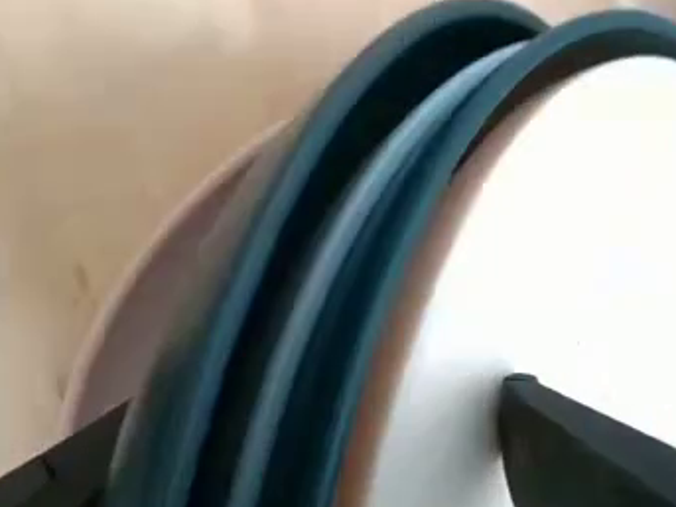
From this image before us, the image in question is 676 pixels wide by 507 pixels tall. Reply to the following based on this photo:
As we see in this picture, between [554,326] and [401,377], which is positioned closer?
[401,377]

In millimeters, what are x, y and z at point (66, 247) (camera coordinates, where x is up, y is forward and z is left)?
(1, 136, 60)

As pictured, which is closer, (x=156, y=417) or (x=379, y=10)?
(x=156, y=417)

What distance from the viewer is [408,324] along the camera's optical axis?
84 mm

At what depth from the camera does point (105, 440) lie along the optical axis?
0.252 feet

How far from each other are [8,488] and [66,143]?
0.085 metres

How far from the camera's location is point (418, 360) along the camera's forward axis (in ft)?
0.276

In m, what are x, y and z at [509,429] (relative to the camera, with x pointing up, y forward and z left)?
(-0.027, 0.100, -0.026)

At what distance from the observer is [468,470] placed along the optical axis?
0.309 ft

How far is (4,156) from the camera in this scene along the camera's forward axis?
0.416 feet

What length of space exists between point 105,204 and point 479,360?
86 millimetres

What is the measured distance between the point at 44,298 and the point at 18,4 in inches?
2.38

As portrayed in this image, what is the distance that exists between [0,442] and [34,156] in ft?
0.226

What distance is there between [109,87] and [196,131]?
2.0cm

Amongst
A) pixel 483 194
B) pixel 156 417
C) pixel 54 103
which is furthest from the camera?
pixel 54 103

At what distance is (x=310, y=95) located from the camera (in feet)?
0.465

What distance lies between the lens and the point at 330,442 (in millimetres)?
71

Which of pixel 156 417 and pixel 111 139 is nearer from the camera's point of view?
pixel 156 417

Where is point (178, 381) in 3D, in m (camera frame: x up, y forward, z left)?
(-0.014, 0.068, 0.018)

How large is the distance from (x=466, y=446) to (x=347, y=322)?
0.106ft

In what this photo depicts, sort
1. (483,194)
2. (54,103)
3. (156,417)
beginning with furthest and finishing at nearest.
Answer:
(54,103)
(483,194)
(156,417)

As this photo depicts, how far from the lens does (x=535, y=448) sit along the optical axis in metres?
0.091

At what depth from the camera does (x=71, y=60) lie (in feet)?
0.413
